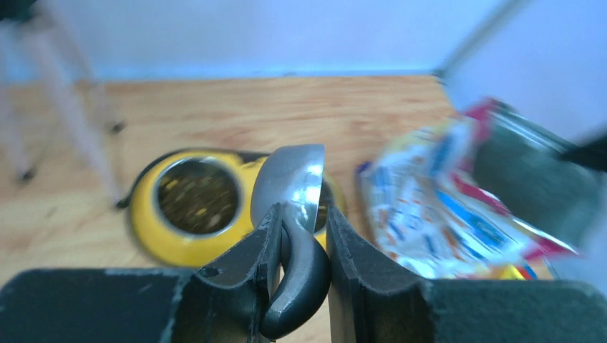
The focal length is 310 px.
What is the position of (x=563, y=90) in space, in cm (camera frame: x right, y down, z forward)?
(61.5, -20.2, 73.8)

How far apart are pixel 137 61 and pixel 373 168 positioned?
0.485 metres

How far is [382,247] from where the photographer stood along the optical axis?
534 mm

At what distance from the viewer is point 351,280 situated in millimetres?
70

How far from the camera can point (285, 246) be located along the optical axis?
123 mm

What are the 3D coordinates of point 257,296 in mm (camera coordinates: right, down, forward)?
(-11, 26, 66)

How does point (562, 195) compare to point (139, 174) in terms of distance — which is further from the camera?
point (139, 174)

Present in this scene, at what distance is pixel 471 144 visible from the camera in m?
0.417

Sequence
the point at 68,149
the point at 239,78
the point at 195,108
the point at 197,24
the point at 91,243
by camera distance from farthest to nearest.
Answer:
the point at 239,78
the point at 195,108
the point at 197,24
the point at 68,149
the point at 91,243

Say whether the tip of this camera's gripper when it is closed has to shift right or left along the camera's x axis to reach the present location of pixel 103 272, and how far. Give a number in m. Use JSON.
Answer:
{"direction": "left", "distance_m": 0.022}

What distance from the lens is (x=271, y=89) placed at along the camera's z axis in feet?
2.284

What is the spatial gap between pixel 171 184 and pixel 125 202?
74mm

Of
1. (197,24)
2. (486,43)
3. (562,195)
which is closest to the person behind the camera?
(562,195)

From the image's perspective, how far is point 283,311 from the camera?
0.286 ft

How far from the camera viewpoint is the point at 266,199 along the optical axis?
17.9 cm

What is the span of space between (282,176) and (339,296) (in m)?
0.097

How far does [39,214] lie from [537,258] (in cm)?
67.8

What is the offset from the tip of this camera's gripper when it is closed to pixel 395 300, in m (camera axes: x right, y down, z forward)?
(0.014, 0.001, -0.105)

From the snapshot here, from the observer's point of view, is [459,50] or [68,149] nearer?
[68,149]

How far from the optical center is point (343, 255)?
8.8 centimetres

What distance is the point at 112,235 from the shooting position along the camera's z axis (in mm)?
458

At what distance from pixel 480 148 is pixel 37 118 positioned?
0.678 metres

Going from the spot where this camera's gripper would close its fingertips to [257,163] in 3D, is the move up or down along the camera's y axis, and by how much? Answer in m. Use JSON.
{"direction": "up", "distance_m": 0.036}

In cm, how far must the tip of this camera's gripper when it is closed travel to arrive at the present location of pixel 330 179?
45.3

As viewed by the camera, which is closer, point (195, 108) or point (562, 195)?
point (562, 195)

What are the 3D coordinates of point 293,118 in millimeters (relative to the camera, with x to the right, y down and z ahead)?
(-34, -121, 681)

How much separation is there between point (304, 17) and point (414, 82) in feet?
1.411
